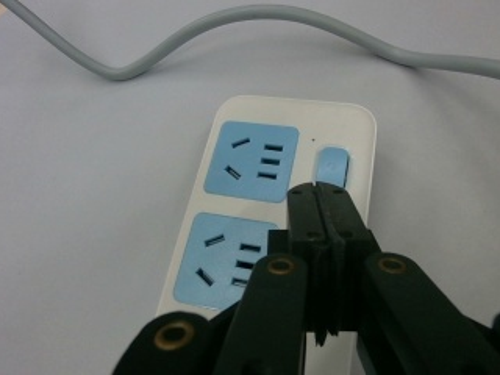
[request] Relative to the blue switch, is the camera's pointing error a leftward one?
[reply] yes
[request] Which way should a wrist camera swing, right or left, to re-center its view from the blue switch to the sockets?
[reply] left
